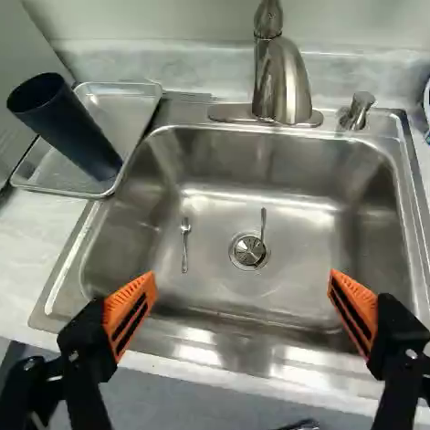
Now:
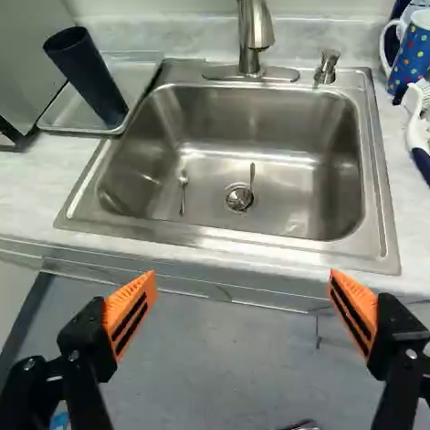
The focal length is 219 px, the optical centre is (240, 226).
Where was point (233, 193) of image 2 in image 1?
[241, 242]
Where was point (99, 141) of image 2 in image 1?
[85, 203]
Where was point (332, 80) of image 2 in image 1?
[362, 126]
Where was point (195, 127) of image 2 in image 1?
[199, 167]
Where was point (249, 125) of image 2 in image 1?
[261, 169]
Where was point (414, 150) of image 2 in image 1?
out of view
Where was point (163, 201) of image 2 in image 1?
[163, 255]
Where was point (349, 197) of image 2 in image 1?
[387, 279]
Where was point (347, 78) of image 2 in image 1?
[378, 122]
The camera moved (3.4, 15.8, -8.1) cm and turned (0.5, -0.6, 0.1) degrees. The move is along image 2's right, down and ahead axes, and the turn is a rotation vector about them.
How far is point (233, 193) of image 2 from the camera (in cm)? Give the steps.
In image 1: (241, 242)
Lens distortion: small
With the camera's turn undone = (241, 242) rotated by (-0.5, 0.6, -0.1) degrees = (243, 244)
Shift in y = 244 - 193 = 51 px
Pixels from centre = 244 - 226 = 18 px
Depth = (focal length * move down - pixels from centre * move ahead) / shift = (219 * 15.8 - 18 * (-8.1)) / 51 = (3460.2 - (-145.8)) / 51 = 3606 / 51 = 70.7 cm
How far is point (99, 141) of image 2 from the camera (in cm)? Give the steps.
In image 1: (85, 203)
Lens distortion: small
With the camera's turn undone = (85, 203) rotated by (-0.5, 0.6, -0.1) degrees = (89, 205)
Shift in y = 205 - 141 = 64 px
Pixels from centre = 205 - 226 = -21 px
Depth = (focal length * move down - pixels from centre * move ahead) / shift = (219 * 15.8 - (-21) * (-8.1)) / 64 = (3460.2 - 170.1) / 64 = 3290.1 / 64 = 51.4 cm
